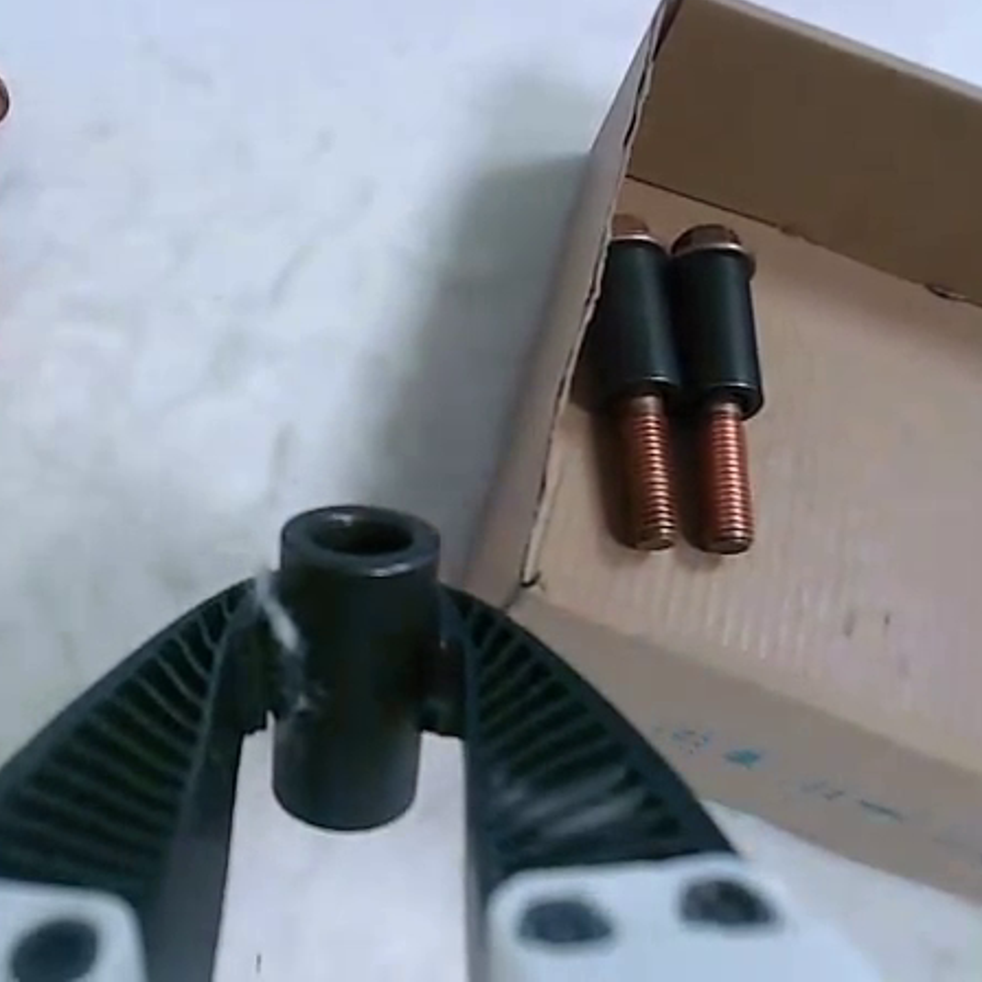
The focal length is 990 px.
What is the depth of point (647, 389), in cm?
20.9
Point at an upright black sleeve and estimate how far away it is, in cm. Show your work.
Position in the image: (354, 678)
Endpoints: (356, 505), (359, 829)
Size in pixels = sqrt((359 - 356)^2 + (829 - 505)^2) = 324 px
Actual size ≈ 4.2 cm
Distance from the camera = focal length * actual size / size in pixels = 990 * 4.2 / 324 = 12.8 cm
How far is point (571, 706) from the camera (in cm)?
10.5
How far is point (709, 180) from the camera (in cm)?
24.8
